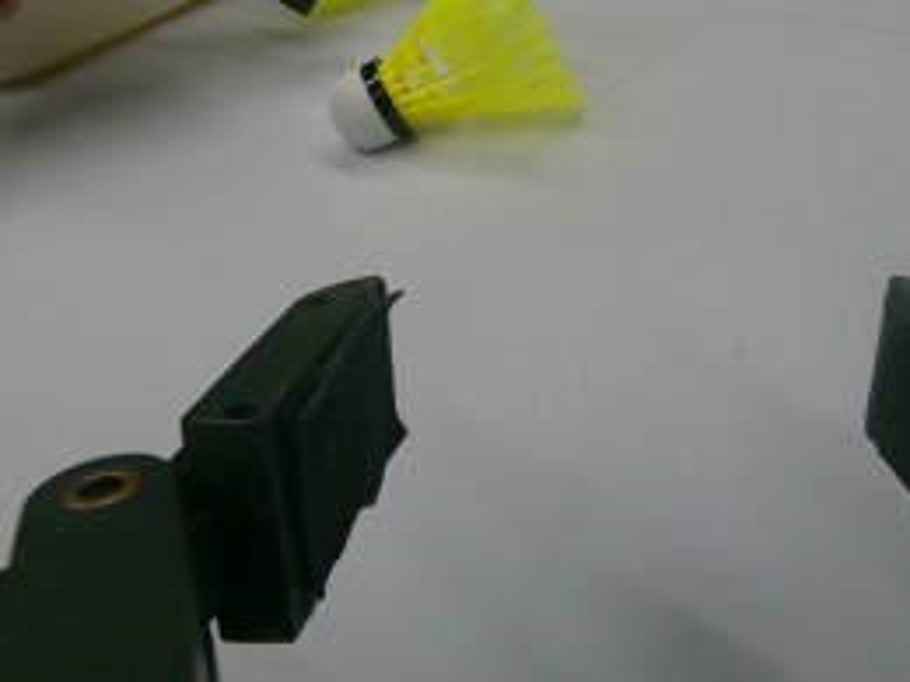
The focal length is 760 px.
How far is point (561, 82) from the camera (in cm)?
25.3
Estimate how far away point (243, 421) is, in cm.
6.7
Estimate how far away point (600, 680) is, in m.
0.125
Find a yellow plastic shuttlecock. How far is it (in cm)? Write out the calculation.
Position in the image: (474, 64)
Endpoints: (332, 117), (539, 14)
Apparent size = √((539 − 332)² + (117 − 14)²) = 231 px
Actual size ≈ 7.6 cm
Depth = focal length × actual size ÷ apparent size = 760 × 7.6 ÷ 231 = 25.0 cm
